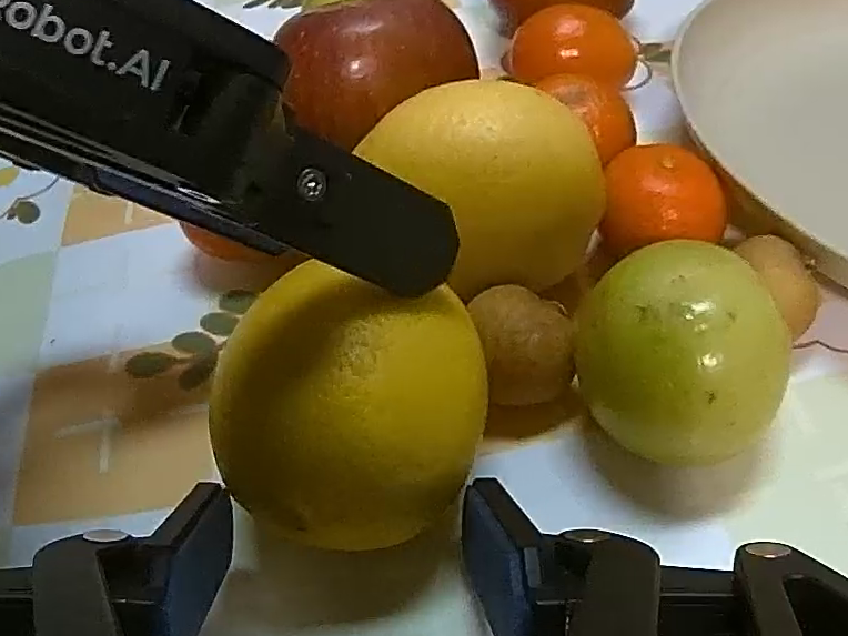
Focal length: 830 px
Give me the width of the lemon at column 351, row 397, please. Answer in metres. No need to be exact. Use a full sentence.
Edge to edge, the lemon at column 351, row 397 spans 0.05 m.
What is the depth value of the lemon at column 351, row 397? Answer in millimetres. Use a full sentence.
Seen from the camera, the lemon at column 351, row 397 lies at a depth of 128 mm.
